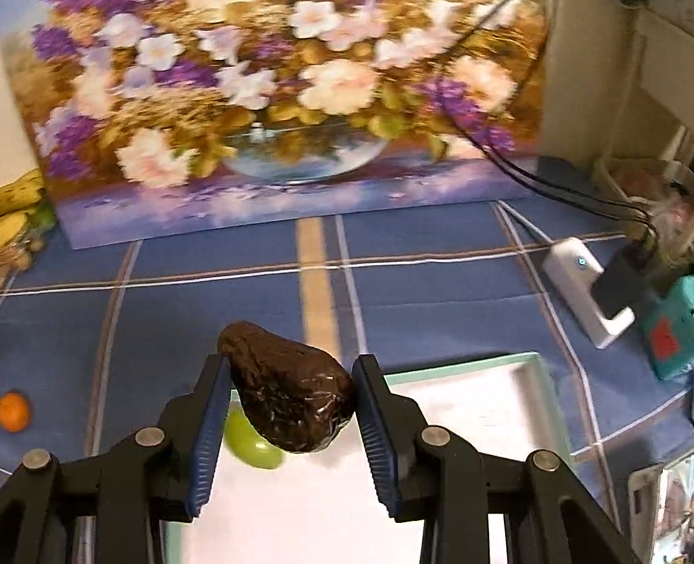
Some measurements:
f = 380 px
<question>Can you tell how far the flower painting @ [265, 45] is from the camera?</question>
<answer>29.7 centimetres</answer>
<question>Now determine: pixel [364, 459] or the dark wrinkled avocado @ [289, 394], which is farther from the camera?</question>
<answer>Pixel [364, 459]</answer>
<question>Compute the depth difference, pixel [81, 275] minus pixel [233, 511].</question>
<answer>13.1 centimetres</answer>
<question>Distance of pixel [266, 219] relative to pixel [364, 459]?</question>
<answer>27.3 centimetres</answer>
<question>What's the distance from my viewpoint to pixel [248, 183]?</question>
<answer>38.5 centimetres</answer>
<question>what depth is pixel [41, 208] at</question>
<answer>38.2 centimetres</answer>
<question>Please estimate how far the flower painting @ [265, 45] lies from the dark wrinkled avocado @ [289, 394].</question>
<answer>31.8 centimetres</answer>
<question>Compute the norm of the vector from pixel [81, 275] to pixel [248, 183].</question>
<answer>22.8 centimetres</answer>
